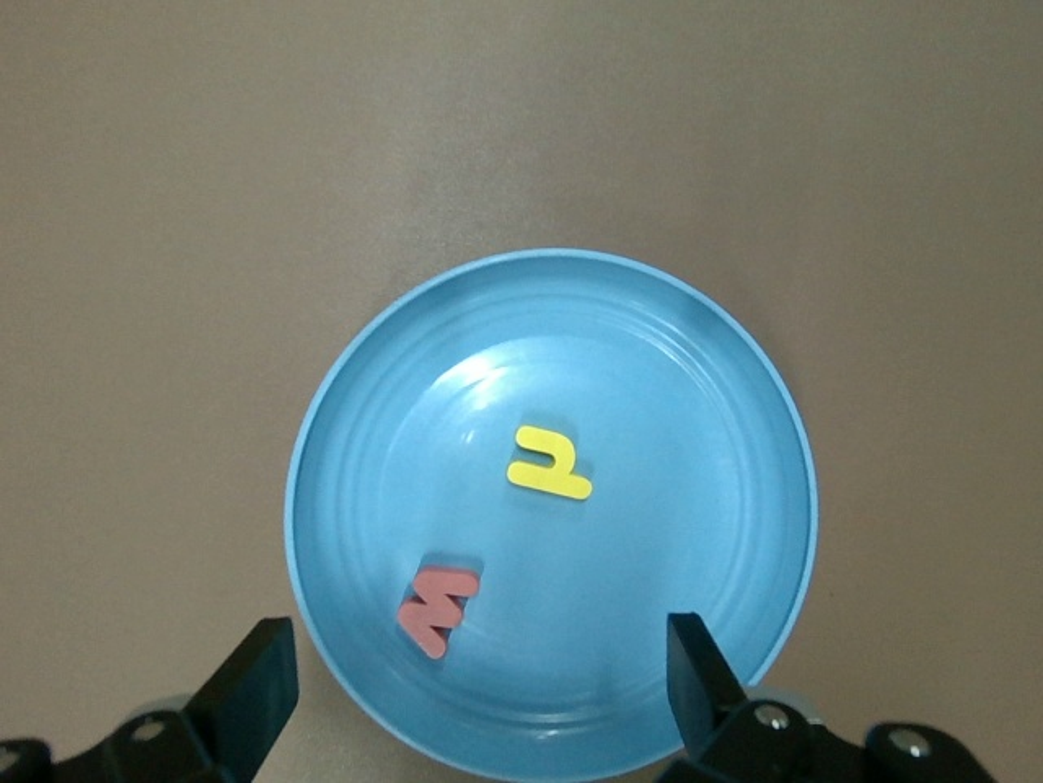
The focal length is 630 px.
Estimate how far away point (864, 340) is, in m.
0.264
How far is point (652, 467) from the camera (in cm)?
25.2
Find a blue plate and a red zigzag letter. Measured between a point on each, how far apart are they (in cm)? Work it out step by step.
Blue plate: pixel (595, 349), depth ≈ 24.9 cm
Red zigzag letter: pixel (432, 612), depth ≈ 24.4 cm
Gap in the image plane ≈ 12.0 cm
Depth gap = 24.9 - 24.4 = 0.5 cm
Straight-line distance = √(gap in the image plane² + depth gap²) = √(12.0² + 0.5²) = 12.0 cm
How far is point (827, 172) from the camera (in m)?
0.262
